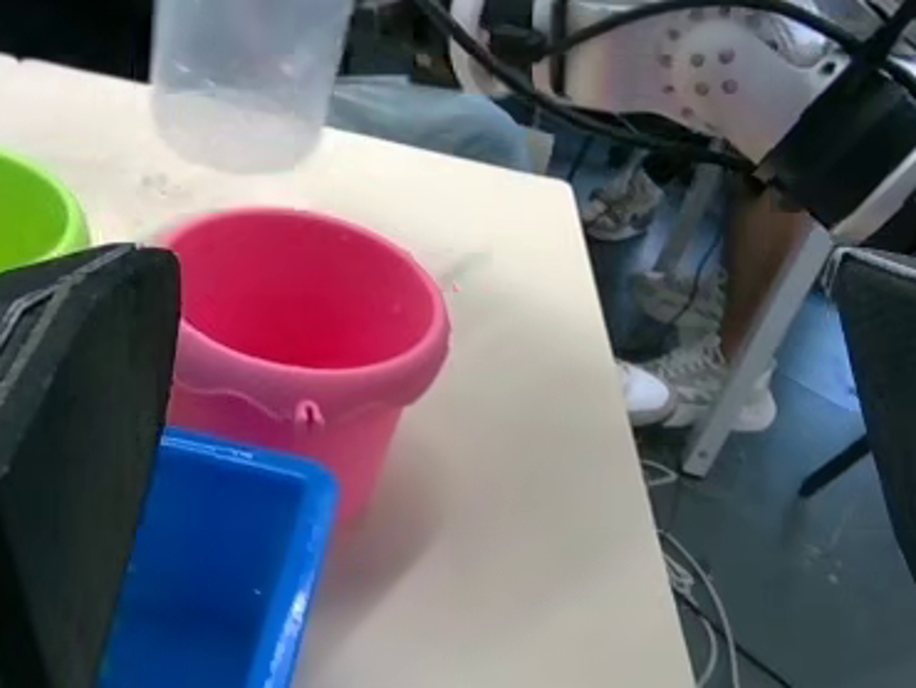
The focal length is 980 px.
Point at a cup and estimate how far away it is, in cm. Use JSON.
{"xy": [258, 21], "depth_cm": 39.4}
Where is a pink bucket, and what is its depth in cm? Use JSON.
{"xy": [313, 325], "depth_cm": 37.9}
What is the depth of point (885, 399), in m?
0.09
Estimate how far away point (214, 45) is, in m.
0.41
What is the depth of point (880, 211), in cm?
37.4
